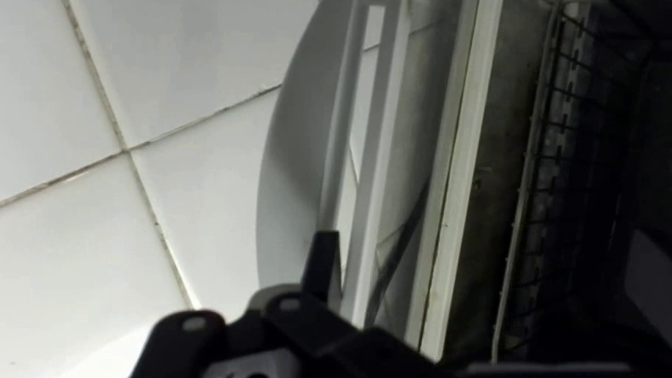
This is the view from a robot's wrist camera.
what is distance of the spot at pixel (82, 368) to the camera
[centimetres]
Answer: 21.1
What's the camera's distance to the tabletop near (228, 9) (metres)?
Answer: 0.222
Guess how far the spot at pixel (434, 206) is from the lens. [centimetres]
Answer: 31.8
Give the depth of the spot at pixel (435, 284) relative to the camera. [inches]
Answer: 12.6
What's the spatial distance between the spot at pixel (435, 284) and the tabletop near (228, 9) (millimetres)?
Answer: 194
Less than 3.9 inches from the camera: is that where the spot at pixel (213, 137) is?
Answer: No.
